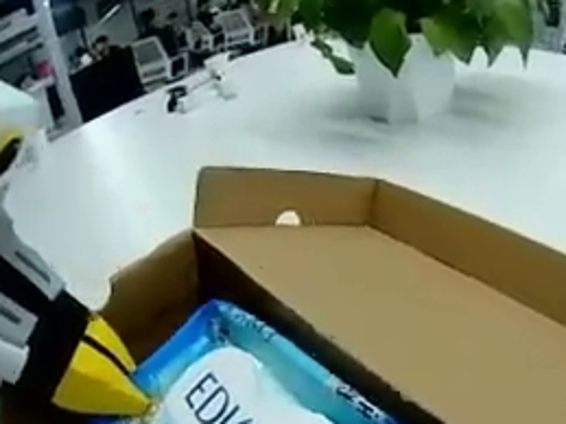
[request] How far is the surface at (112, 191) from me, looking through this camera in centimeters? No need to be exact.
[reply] The estimated depth of the surface at (112, 191) from the camera is 72 cm.
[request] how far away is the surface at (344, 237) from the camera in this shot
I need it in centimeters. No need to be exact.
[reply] In this image, the depth of the surface at (344, 237) is roughly 32 cm.
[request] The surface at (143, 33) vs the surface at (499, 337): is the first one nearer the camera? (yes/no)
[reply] No.
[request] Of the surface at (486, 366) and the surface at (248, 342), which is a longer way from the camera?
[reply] Comparing the surface at (486, 366) with the surface at (248, 342), the object at greater depth is the surface at (248, 342).
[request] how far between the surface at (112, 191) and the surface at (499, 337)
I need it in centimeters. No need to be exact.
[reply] Straight-line distance, the surface at (112, 191) to the surface at (499, 337): 65 cm.
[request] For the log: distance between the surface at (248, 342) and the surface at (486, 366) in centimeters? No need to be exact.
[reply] The actual distance between the surface at (248, 342) and the surface at (486, 366) is close to 11 cm.
